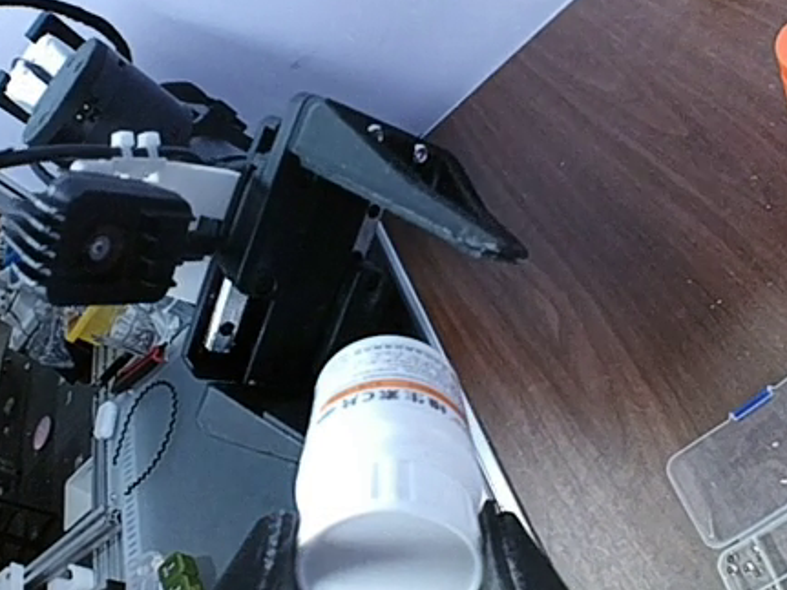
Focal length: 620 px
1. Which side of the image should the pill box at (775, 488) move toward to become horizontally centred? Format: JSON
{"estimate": "left"}
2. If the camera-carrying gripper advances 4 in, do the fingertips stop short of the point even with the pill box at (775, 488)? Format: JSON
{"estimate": true}
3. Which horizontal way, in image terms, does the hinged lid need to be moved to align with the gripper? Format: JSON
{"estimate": "left"}
